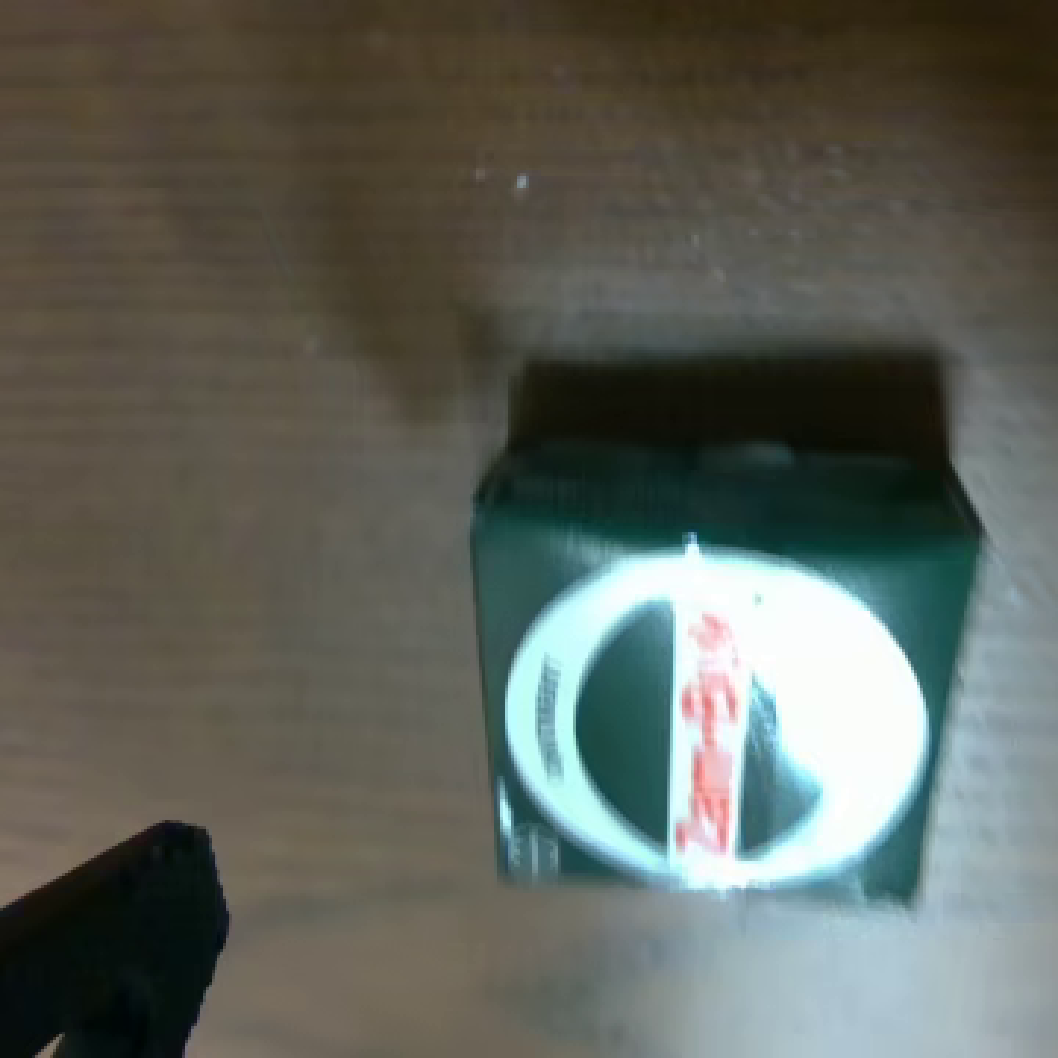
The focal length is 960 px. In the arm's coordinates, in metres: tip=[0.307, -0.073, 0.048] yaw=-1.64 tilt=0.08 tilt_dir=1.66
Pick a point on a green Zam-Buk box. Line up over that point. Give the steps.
Green Zam-Buk box: at (730, 583)
Spot straight below the gripper: (654, 685)
Offset right in the image ≈ 0.009 m
Offset up in the image ≈ 0.016 m
Image right, in the arm's axes = (cos(yaw), sin(yaw)) = (cos(-1.64), sin(-1.64)) = (-0.069, -0.998)
Image up, in the arm's axes = (-sin(yaw), cos(yaw)) = (0.998, -0.069)
Move = offset right × image right + offset up × image up = 0.009 × (-0.069, -0.998) + 0.016 × (0.998, -0.069) = (0.015, -0.010) m
New position = tip + move = (0.307, -0.073) + (0.015, -0.010) = (0.322, -0.083) m
Distance to move = √(0.015² + (-0.010)²) = 0.018 m
Lined up to begin with (within 0.02 m)? 0.018 < 0.02, so yes
